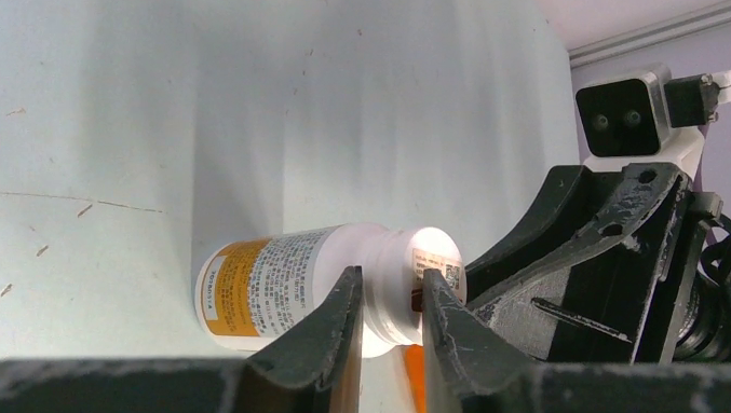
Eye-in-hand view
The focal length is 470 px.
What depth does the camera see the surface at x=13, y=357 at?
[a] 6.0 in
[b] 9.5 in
a
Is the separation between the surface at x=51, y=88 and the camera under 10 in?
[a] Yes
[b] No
a
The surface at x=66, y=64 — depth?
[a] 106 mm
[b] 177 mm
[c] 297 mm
b
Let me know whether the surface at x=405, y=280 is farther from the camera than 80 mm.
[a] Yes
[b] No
a
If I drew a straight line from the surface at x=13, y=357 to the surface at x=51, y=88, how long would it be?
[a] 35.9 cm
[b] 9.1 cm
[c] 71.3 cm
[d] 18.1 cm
b
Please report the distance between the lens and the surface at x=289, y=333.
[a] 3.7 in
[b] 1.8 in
a
